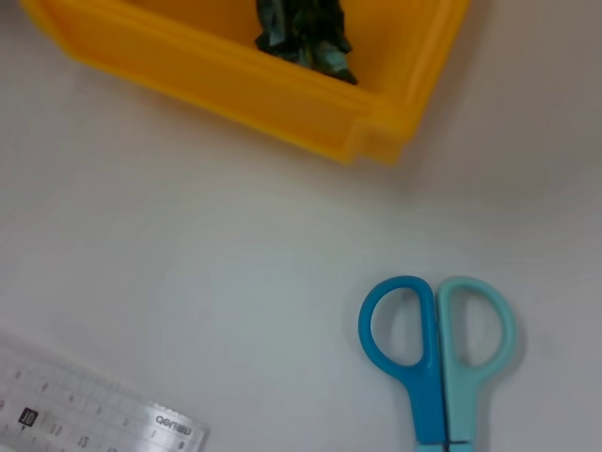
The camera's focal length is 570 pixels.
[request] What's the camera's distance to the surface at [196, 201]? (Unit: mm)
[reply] 215 mm
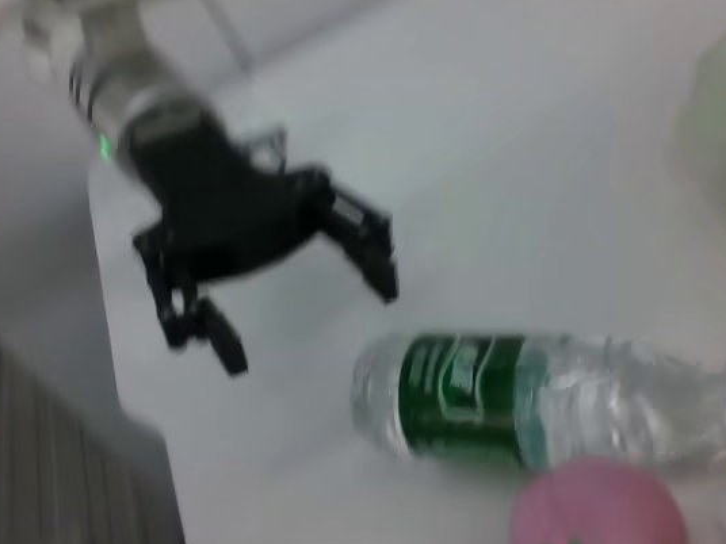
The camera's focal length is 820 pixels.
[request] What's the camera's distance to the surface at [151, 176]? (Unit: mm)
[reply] 383 mm
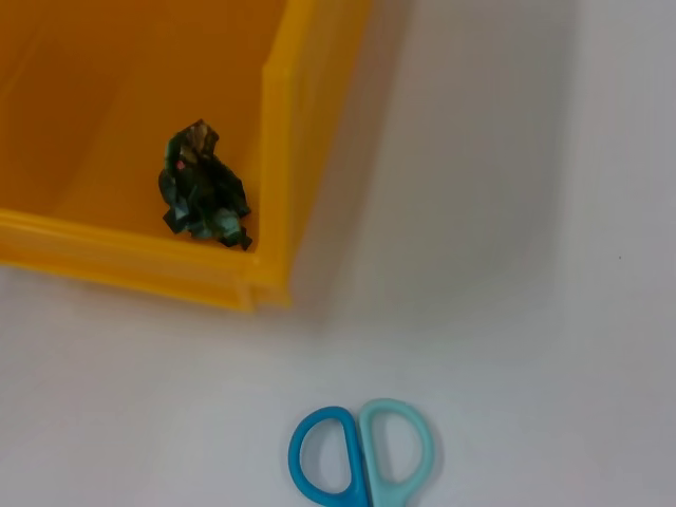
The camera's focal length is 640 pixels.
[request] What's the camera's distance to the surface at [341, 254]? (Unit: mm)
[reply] 277 mm
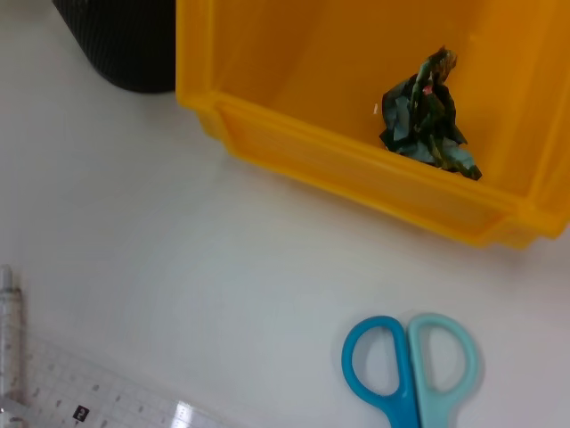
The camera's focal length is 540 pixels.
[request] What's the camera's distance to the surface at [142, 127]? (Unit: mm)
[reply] 264 mm
